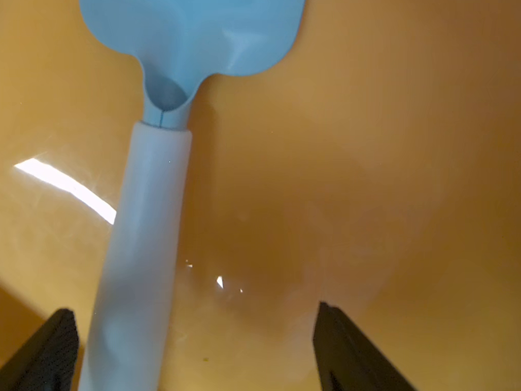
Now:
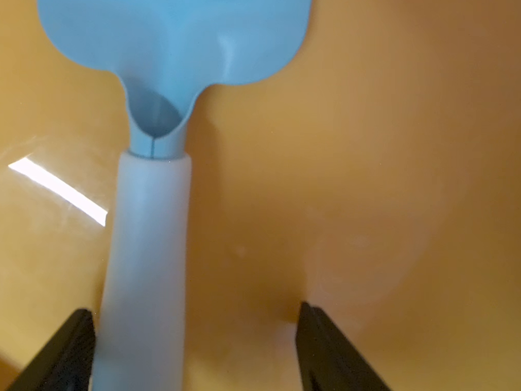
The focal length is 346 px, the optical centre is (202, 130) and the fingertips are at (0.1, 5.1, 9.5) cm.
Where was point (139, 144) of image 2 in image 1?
[151, 115]
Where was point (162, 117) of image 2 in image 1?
[171, 96]
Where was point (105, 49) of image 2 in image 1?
[131, 36]
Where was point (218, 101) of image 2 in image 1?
[218, 89]
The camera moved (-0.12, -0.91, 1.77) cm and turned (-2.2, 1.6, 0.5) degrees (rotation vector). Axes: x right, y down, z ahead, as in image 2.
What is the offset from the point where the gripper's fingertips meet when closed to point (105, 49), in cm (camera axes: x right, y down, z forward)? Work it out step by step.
Same point in image 1: (131, 36)
Lens distortion: small, but non-square pixels can throw off triangulation
Estimated depth: about 8.6 cm
Right of the camera = (x - centre x) * depth / focal length = (105 - 202) * 8.6 / 346 = -2.4 cm
Down from the camera = (y - centre y) * depth / focal length = (49 - 130) * 8.6 / 346 = -2.0 cm
From the fingertips = (right, down, depth) - fingertips = (-2.4, -2.0, 8.6) - (0.1, 5.1, 9.5) = (-2.5, -7.1, -0.9) cm
Is that point where the fingertips would close? no
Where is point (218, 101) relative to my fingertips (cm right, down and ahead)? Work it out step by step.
Same point in image 1: (218, 89)
Lens distortion: small
Corrected for the turn = (218, 89) rotated by (2.2, -1.6, -0.5) degrees = (208, 75)
Disparity in y = 75 - 101 = -26 px
Pixels from centre = 75 - 130 = -55 px
Depth = (focal length * move down - pixels from centre * move ahead) / disparity = (346 * (-0.91) - (-55) * 1.77) / (-26) = (-314.86 - (-97.35)) / (-26) = -217.51 / (-26) = 8.4 cm
Right of the camera = (x - centre x) * depth / focal length = (218 - 202) * 8.4 / 346 = 0.4 cm
Down from the camera = (y - centre y) * depth / focal length = (101 - 130) * 8.4 / 346 = -0.7 cm
From the fingertips = (right, down, depth) - fingertips = (0.4, -0.7, 8.4) - (0.1, 5.1, 9.5) = (0.3, -5.8, -1.1) cm
Is that point where the fingertips would close? no
